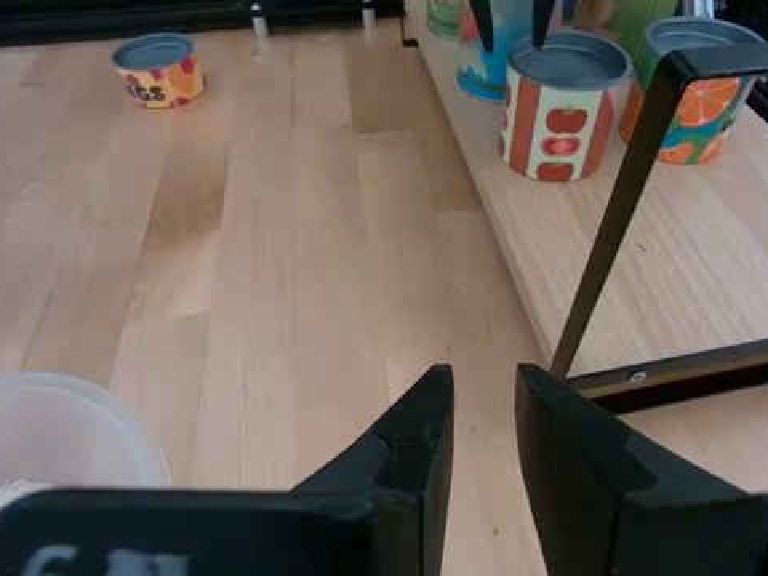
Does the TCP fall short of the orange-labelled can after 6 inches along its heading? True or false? True
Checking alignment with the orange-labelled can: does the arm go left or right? Left
